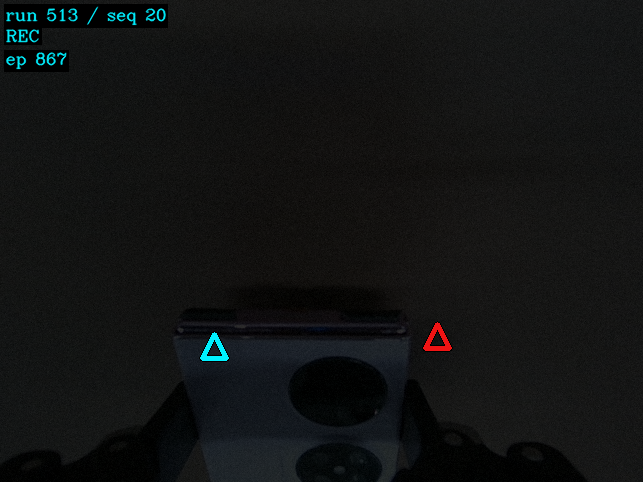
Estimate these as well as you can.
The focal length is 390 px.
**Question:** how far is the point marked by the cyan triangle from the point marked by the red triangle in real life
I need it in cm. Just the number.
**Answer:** 8.4

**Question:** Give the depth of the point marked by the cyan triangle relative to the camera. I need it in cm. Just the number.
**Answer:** 12.3

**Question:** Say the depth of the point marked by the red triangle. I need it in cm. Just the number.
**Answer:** 15.1

